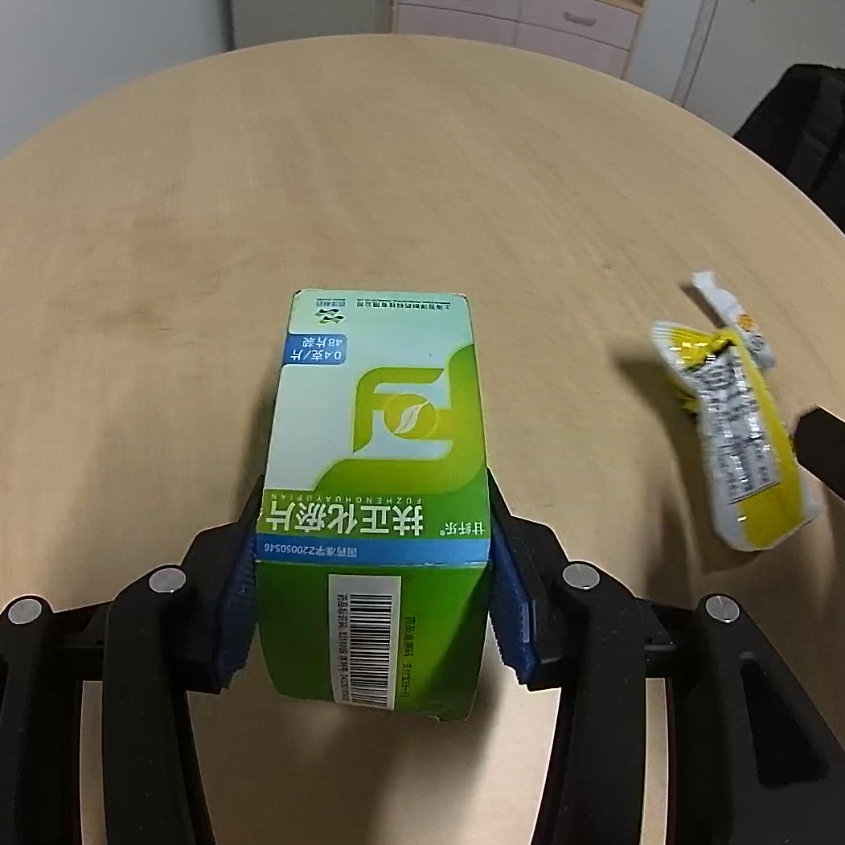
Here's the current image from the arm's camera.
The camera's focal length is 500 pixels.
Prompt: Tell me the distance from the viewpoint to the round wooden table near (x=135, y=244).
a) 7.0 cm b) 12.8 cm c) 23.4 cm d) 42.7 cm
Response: c

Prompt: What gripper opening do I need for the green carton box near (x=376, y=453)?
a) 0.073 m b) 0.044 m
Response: b

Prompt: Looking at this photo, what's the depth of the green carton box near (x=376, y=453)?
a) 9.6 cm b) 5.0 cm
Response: a

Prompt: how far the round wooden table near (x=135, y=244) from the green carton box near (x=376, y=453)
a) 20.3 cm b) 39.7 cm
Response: a

